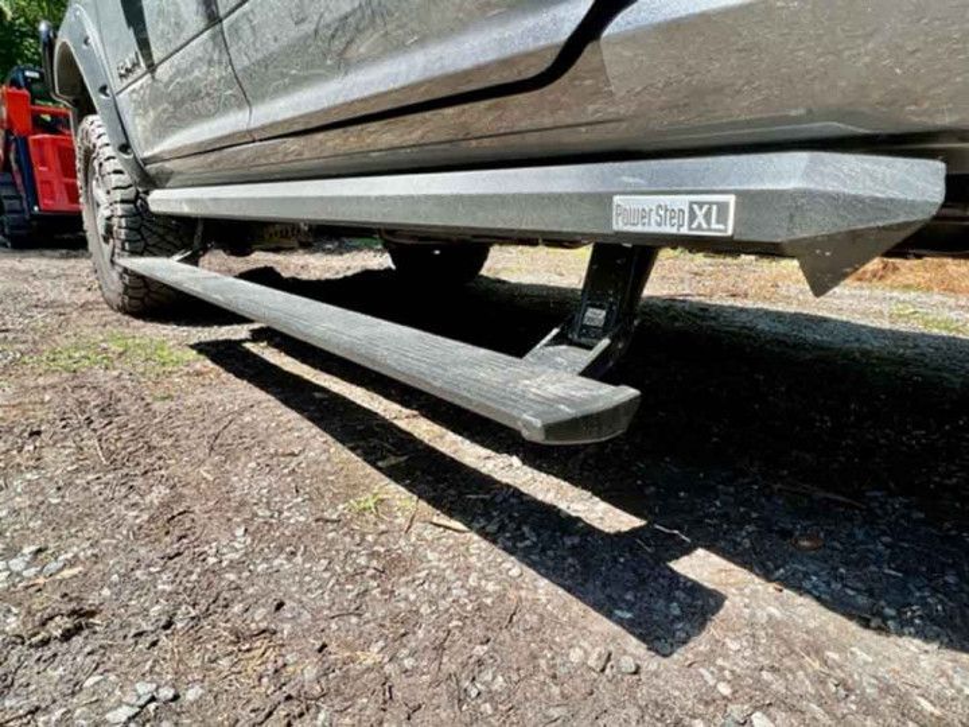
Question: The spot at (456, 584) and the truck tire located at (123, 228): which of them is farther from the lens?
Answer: The truck tire located at (123, 228).

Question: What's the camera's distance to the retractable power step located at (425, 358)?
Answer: The camera is 1.69 m from the retractable power step located at (425, 358).

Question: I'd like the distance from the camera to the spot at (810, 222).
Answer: The spot at (810, 222) sits about 1.29 m away.

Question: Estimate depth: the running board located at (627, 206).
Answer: Around 1.50 m.

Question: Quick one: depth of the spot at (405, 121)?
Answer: 1.96 m from the camera.

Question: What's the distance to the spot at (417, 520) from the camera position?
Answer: Estimated at 1.88 m.

